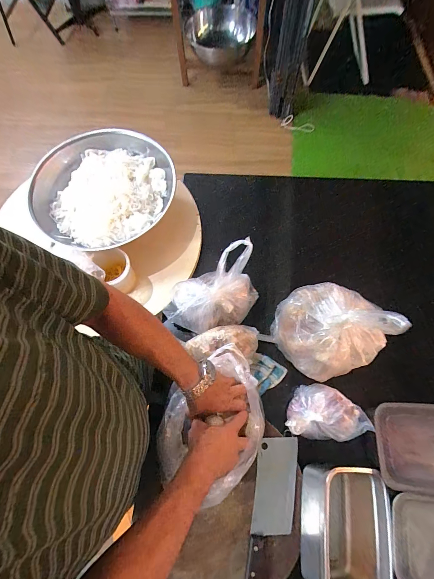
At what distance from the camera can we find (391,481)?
0.50m

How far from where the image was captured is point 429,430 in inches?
20.52

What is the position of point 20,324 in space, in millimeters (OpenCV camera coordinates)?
(-171, 30, 236)

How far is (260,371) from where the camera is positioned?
645mm

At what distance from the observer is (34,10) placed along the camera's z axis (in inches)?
60.99

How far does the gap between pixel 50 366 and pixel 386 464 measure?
0.60 metres

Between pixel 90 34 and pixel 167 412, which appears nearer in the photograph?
pixel 167 412

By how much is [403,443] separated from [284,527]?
0.28 metres

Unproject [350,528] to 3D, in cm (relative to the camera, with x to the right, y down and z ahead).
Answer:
(26.4, 47.1, 53.7)

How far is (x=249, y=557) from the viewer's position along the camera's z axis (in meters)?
0.51

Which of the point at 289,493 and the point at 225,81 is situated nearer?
the point at 289,493

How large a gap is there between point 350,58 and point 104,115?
5.444 ft

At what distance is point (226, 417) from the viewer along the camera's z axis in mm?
560

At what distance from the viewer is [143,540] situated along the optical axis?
13.23 inches

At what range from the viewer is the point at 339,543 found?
0.54m

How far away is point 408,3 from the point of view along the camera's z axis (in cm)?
159.2

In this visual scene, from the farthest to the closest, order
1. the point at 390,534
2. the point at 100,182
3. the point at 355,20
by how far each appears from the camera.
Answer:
the point at 355,20
the point at 100,182
the point at 390,534

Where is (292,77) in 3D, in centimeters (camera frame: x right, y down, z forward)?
(49.2, -138.3, 177.7)

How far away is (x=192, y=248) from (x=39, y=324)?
494 mm

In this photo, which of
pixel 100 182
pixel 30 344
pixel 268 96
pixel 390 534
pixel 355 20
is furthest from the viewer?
pixel 268 96

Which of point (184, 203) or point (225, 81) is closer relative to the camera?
point (184, 203)

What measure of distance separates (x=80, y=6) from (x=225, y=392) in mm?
2364

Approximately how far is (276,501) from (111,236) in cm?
67.2
